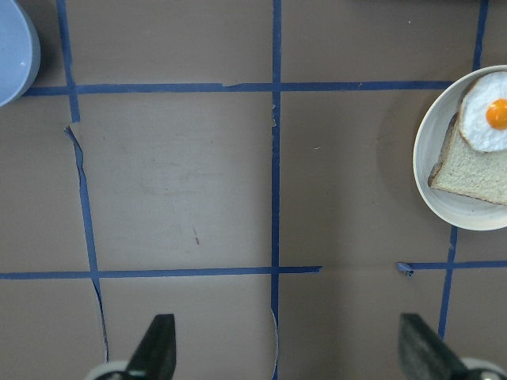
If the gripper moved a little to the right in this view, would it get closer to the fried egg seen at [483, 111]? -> yes
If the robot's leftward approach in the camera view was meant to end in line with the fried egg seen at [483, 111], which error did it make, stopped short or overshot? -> overshot
